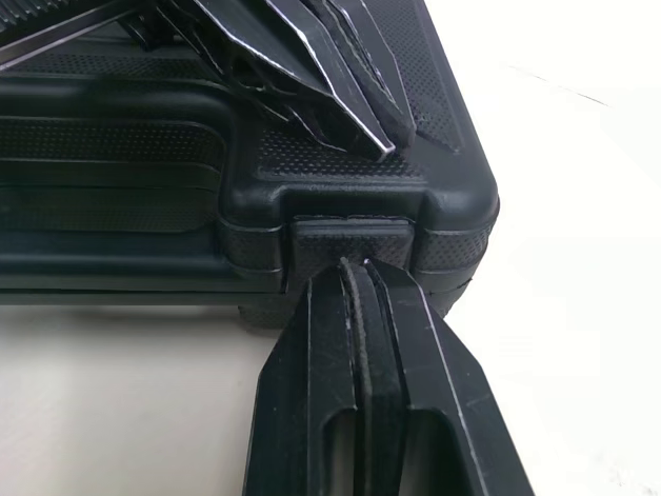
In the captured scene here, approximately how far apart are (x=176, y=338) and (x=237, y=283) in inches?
1.66

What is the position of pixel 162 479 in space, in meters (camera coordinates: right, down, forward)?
(-0.044, 0.060, 0.106)

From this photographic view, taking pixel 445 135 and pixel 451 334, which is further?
pixel 445 135

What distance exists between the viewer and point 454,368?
0.200 feet

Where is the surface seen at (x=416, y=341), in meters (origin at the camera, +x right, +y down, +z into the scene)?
(0.013, 0.014, 0.063)

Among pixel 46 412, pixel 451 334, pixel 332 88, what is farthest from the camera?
pixel 46 412

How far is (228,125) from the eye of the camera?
10.7 cm

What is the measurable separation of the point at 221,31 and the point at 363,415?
79mm

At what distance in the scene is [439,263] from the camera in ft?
0.34

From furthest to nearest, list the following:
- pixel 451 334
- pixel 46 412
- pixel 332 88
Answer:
pixel 46 412, pixel 332 88, pixel 451 334

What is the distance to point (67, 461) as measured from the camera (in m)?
0.11

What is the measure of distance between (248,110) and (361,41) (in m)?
0.03

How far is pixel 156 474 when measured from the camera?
0.11 metres

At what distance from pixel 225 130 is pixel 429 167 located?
0.06 meters

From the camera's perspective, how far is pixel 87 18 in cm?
9.6

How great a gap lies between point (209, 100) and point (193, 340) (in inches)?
2.84

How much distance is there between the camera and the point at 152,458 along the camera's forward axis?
0.357ft

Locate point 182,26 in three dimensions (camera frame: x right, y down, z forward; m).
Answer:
(-0.034, -0.051, 0.094)

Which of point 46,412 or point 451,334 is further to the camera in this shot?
point 46,412

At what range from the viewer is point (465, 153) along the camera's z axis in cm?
10.0

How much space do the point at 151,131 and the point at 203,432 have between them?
8.4 centimetres

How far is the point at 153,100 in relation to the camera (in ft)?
0.36

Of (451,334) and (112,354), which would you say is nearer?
(451,334)
